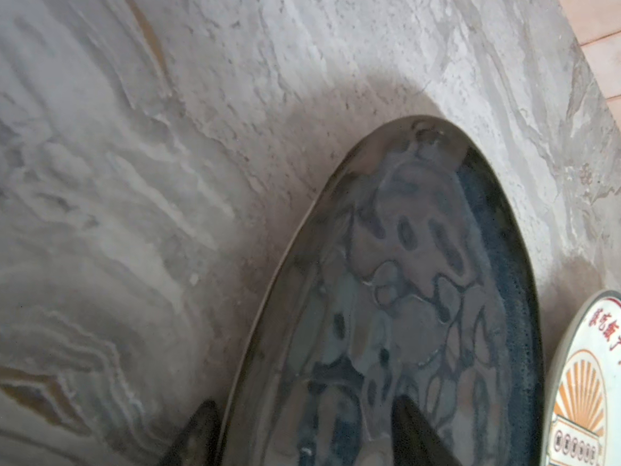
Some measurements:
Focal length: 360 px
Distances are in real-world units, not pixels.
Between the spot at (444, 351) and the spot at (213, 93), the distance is 11.4 centimeters.
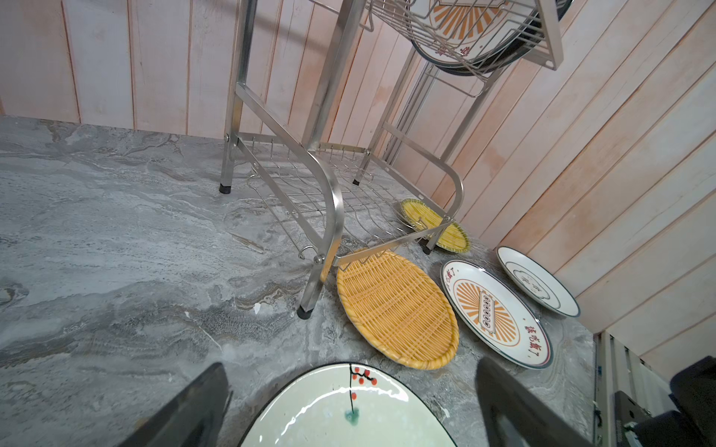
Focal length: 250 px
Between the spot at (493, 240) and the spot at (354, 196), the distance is 45.4 centimeters.
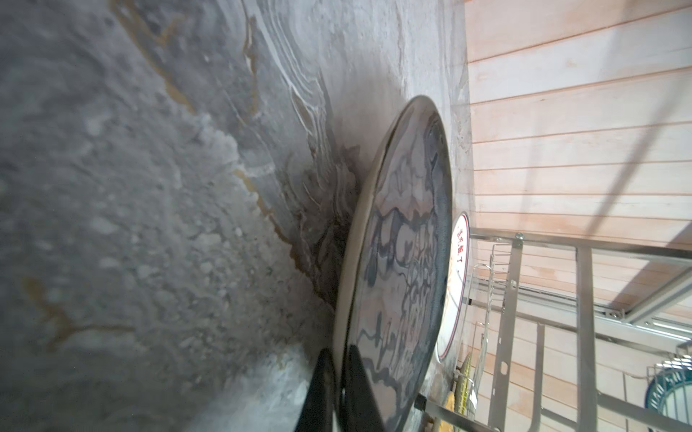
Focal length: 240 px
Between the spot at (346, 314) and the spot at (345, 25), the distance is 11.4 centimeters.
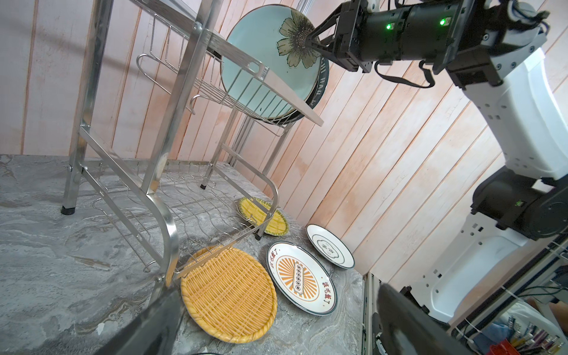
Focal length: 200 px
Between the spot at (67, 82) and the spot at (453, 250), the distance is 81.3 centimeters.
